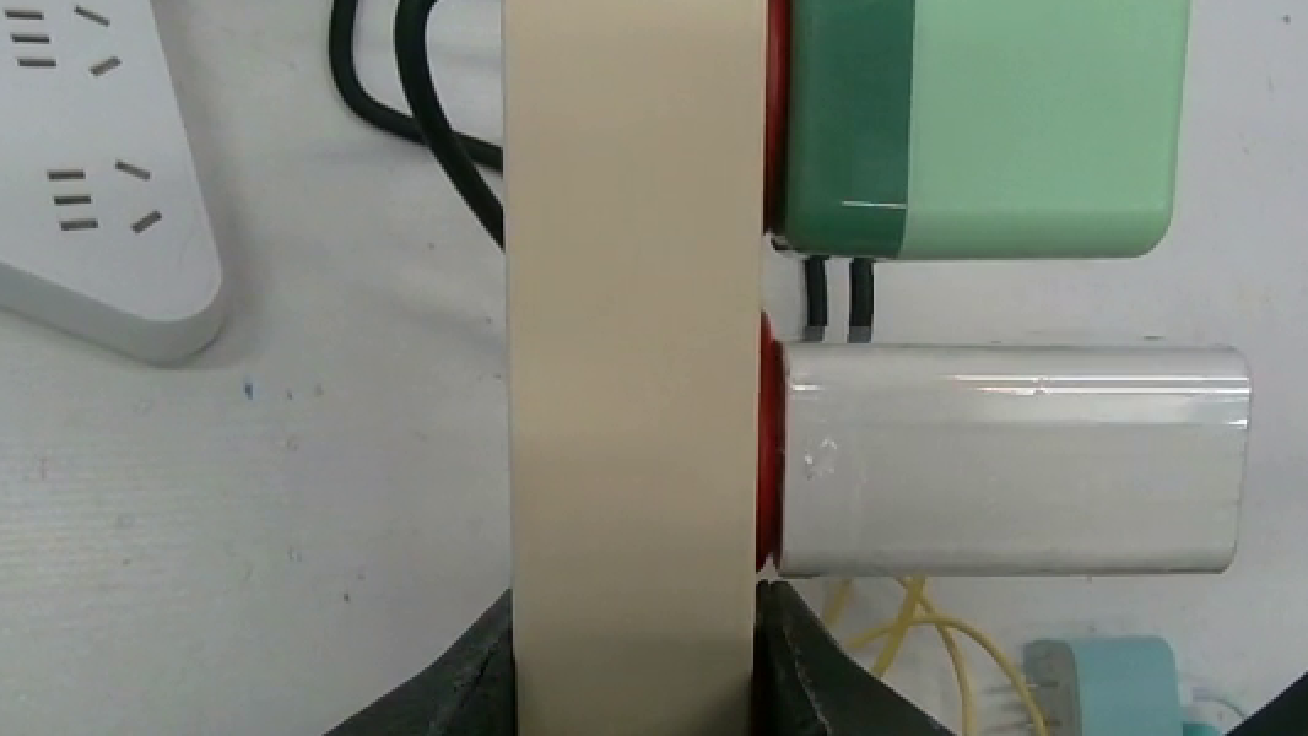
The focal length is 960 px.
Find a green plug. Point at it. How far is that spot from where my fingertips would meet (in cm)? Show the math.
Where the fingertips would meet: at (659, 598), depth ~ 14.8 cm
Green plug: at (987, 33), depth ~ 10.0 cm
Ahead = object depth - fingertip depth = 10.0 - 14.8 = -4.8 cm
Right of the fingertips ~ 3.7 cm
Down from the fingertips ~ -6.7 cm
Distance = sqrt(ahead**2 + right**2 + down**2) = sqrt((-4.8)**2 + 3.7**2 + (-6.7)**2) = 9.0 cm
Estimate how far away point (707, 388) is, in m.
0.10
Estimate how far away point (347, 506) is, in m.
0.27
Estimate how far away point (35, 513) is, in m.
0.24
